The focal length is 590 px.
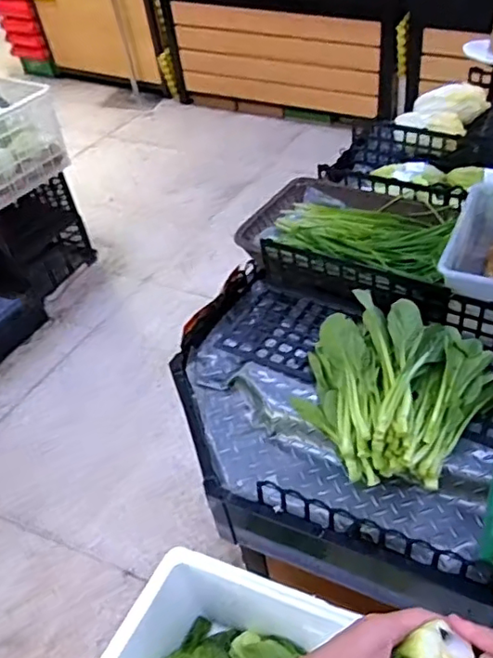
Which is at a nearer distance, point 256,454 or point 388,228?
point 256,454

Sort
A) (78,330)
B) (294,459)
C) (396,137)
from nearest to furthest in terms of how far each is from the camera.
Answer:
1. (294,459)
2. (396,137)
3. (78,330)

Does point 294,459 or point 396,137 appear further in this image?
point 396,137

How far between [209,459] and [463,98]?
1146mm

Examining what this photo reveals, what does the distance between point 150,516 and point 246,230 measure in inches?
39.22

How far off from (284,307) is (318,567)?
495 mm

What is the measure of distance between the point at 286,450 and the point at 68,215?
203.4cm

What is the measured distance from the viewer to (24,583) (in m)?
1.736

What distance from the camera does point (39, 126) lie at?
237.2cm

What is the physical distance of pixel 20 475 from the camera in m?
1.986

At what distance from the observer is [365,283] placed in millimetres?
1049

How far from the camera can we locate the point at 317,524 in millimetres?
830

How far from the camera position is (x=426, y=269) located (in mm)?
1032

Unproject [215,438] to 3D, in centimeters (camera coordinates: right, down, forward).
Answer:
(-4.7, 18.3, 98.3)

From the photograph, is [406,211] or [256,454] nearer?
[256,454]

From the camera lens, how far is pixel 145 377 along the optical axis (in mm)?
2179

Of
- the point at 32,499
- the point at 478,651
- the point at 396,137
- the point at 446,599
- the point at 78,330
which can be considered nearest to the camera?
the point at 478,651

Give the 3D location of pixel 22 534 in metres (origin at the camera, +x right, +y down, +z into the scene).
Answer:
(-0.659, 0.624, 1.844)

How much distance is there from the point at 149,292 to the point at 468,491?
1.941 metres

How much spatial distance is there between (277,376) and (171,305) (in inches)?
60.26

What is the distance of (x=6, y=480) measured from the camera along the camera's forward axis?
6.479 feet

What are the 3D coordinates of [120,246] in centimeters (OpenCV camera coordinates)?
(-56.2, -36.9, 289.6)

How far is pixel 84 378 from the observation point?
227.1cm
